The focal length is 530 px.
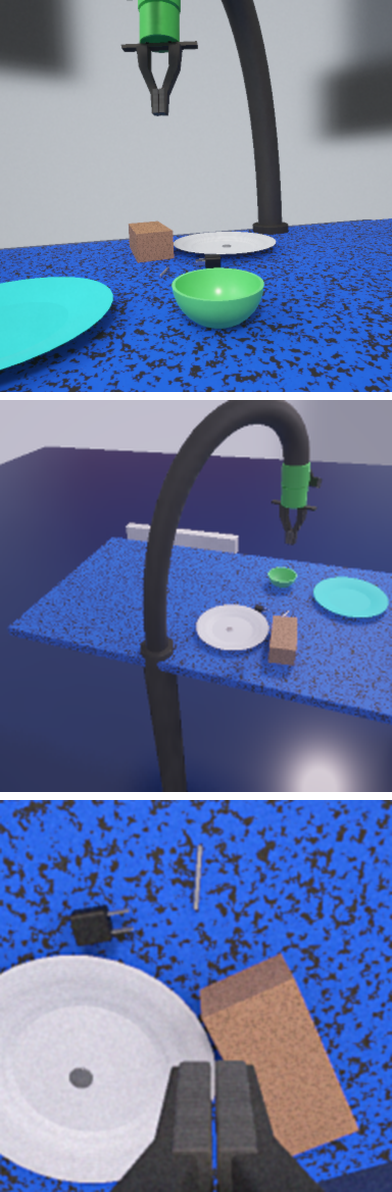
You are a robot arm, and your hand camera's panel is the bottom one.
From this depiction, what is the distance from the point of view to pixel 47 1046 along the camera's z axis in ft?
1.324

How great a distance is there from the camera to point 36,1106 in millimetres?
424

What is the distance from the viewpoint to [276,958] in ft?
1.236

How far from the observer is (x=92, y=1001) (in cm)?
38.8

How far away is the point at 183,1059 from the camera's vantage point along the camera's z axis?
40.2 centimetres

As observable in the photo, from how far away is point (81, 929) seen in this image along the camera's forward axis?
353 mm

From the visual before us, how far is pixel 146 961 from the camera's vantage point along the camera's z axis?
1.256ft

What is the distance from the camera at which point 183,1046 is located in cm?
39.7
